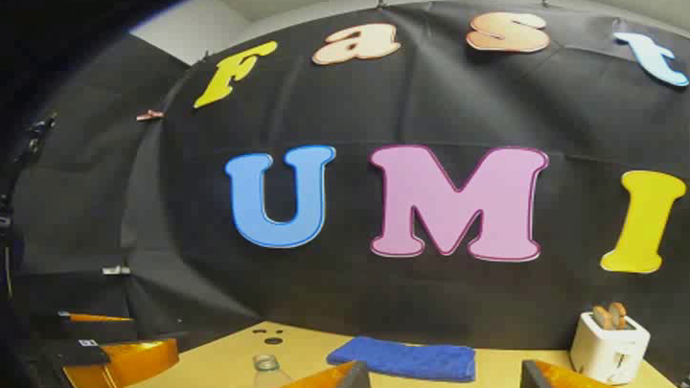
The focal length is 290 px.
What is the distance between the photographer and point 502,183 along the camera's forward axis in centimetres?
49.6

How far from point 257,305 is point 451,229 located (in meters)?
0.604

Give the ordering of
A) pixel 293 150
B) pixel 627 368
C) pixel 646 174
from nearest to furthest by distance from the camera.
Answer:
pixel 627 368 < pixel 646 174 < pixel 293 150

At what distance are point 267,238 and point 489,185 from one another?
1.753 feet

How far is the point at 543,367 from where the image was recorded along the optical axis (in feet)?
0.278

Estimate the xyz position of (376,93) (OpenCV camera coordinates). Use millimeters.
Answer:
(46, -257, 601)

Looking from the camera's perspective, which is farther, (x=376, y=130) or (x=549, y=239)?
(x=376, y=130)

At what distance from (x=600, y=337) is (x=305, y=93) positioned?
889 millimetres

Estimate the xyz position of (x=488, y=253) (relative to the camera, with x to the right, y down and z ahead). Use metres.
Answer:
(0.283, 0.129, 0.514)

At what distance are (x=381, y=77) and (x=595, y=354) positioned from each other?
788 mm

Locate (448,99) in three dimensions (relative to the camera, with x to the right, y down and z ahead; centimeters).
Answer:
(18.6, -23.2, 53.7)

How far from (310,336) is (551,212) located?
2.202 feet

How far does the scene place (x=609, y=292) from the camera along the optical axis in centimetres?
39.7

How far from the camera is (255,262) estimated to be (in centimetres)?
74.8

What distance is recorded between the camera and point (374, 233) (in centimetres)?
60.9

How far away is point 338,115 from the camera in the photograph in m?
0.637

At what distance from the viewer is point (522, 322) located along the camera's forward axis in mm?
487

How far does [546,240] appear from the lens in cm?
46.5

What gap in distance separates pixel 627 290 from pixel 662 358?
346mm

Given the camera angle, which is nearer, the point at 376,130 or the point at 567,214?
the point at 567,214

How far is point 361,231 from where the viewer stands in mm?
619

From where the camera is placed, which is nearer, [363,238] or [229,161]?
[363,238]

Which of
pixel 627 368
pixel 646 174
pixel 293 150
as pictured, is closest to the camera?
pixel 627 368
